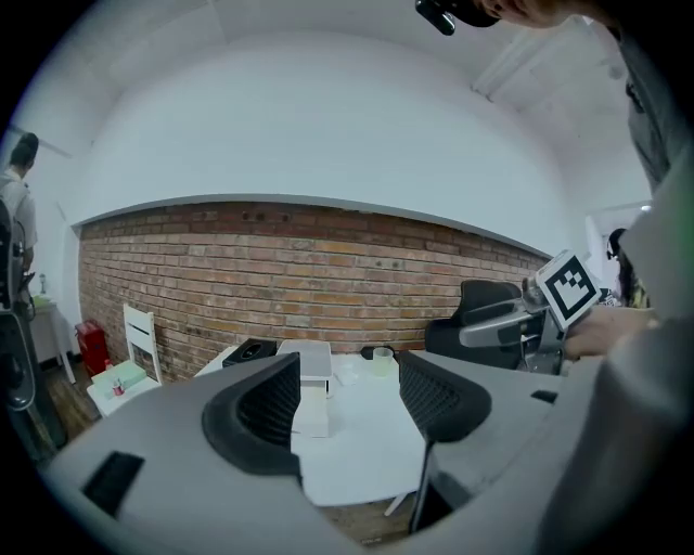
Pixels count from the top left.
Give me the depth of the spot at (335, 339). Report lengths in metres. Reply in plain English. Depth: 0.730 m.
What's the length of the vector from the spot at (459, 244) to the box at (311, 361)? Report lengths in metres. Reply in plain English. Roughly 0.941 m in a straight line.
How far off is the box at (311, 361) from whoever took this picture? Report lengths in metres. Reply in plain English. Approximately 0.516 m.
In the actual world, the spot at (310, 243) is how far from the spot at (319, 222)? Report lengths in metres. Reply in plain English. About 0.102 m, straight-line.
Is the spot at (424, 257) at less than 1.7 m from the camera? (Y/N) Y
